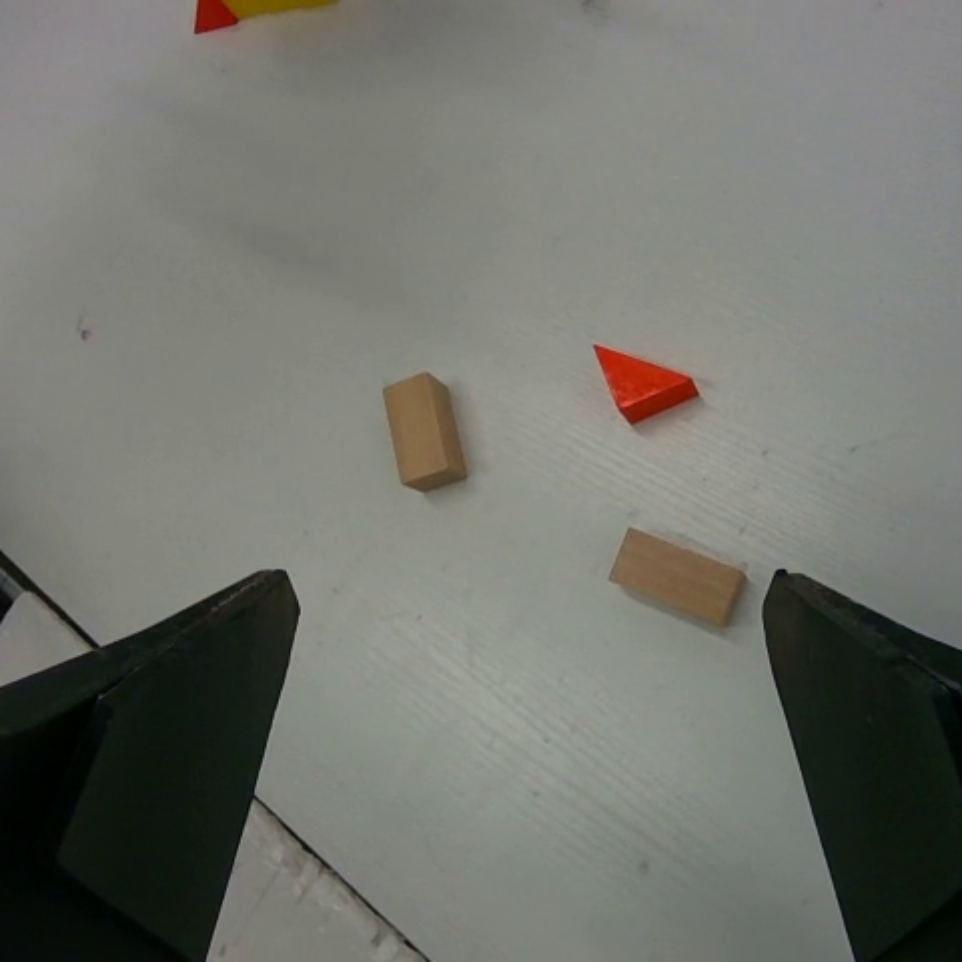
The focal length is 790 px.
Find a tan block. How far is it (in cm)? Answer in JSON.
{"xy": [417, 401], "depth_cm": 37.4}
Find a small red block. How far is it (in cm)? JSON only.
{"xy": [648, 389], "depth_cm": 33.8}
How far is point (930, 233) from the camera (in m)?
0.336
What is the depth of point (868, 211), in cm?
34.7
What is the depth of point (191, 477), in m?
0.438
